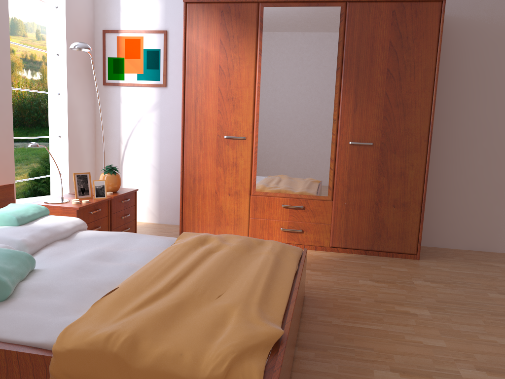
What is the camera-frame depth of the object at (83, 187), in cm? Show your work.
Opposite edges: (81, 172), (84, 198)
Physical size parallel to the image plane ~ 18.8 cm
Size in pixels = sqrt((84 - 81)**2 + (198 - 172)**2) = 26 px
Focal length ~ 440 px
Depth = focal length * physical size / size in pixels = 440 * 18.8 / 26 = 318.2 cm
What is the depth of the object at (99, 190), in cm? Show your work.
Opposite edges: (99, 180), (99, 198)
Physical size parallel to the image plane ~ 13.5 cm
Size in pixels = 198 - 180 = 18 px
Depth = focal length * physical size / size in pixels = 440 * 13.5 / 18 = 330.0 cm
